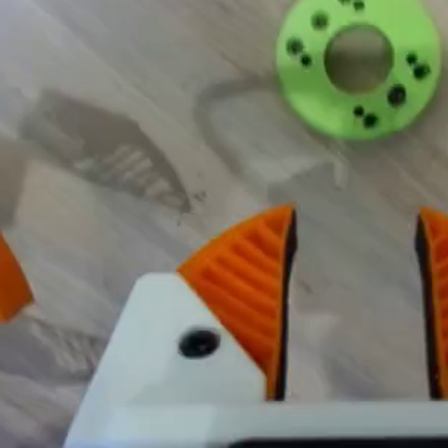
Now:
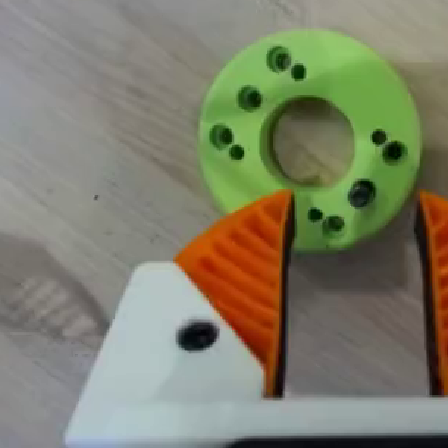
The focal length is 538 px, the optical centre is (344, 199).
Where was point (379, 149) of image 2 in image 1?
[411, 67]
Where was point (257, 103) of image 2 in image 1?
[324, 24]
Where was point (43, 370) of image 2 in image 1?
[124, 221]
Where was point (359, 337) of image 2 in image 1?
[374, 211]
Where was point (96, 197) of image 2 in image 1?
[182, 85]
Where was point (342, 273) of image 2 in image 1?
[368, 162]
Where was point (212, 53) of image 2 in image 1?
out of view
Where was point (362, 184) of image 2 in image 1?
[396, 90]
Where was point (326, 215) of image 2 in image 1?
[366, 111]
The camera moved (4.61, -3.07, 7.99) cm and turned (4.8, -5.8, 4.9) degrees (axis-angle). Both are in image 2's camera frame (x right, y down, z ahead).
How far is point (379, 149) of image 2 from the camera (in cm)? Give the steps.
In image 1: (411, 67)
Lens distortion: small
Without the rotation = (411, 67) rotated by (-4.8, 5.8, -4.9) degrees = (456, 105)
Shift in x = 456 - 379 = 77 px
Pixels from centre = 456 - 344 = 112 px
Depth = (focal length · move right - pixels from centre · move ahead) / shift = (538 · 4.61 - 112 · 7.99) / 77 = (2480.18 - 894.88) / 77 = 1585.3 / 77 = 20.6 cm
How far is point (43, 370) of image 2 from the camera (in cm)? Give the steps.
In image 1: (124, 221)
Lens distortion: small
Without the rotation = (124, 221) rotated by (-4.8, 5.8, -4.9) degrees = (188, 281)
Shift in x = 188 - 43 = 145 px
Pixels from centre = 188 - 344 = -156 px
Depth = (focal length · move right - pixels from centre · move ahead) / shift = (538 · 4.61 - (-156) · 7.99) / 145 = (2480.18 - (-1246.44)) / 145 = 3726.62 / 145 = 25.7 cm
